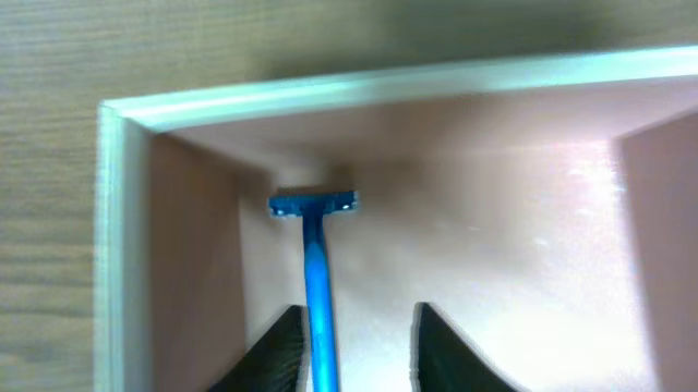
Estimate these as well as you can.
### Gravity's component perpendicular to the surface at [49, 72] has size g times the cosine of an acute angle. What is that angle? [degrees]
0°.

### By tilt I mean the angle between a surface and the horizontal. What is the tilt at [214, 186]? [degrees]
89°.

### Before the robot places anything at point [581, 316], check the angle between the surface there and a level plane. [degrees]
1°.

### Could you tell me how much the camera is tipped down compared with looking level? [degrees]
83°.

